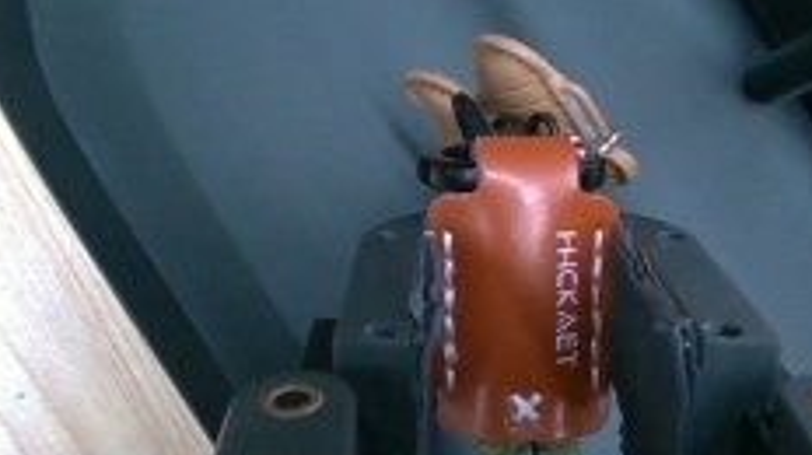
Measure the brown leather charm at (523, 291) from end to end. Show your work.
Physical size ≈ 3.3 cm
Edge pixels: (523, 138), (523, 439)
Apparent size = 439 - 138 = 301 px
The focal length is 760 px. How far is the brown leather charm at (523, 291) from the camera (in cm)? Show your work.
Depth = focal length · physical size / apparent size = 760 · 3.3 / 301 = 8.3 cm
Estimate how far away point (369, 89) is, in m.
0.17
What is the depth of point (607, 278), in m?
0.09
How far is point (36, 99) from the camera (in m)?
0.16
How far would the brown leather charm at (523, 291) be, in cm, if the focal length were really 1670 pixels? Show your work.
Depth = focal length · physical size / apparent size = 1670 · 3.3 / 301 = 18.3 cm
